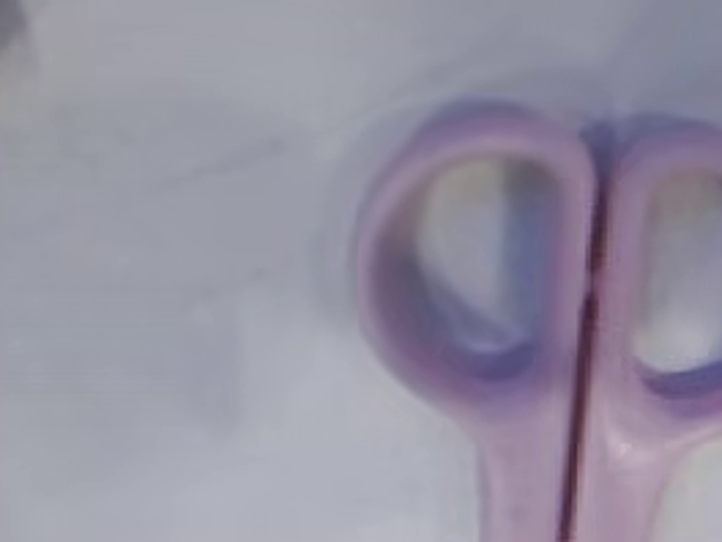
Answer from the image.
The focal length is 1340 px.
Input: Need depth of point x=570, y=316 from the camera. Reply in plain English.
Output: Around 5.7 inches.
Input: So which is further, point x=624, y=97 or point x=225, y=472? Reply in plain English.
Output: Point x=225, y=472, I'd say.
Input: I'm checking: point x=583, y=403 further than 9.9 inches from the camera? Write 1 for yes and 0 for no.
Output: 0
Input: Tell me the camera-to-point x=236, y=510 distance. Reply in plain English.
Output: It's about 6.6 inches away.
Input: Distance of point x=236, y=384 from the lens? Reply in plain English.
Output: 6.3 inches.
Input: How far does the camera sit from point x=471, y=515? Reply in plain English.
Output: Around 6.3 inches.
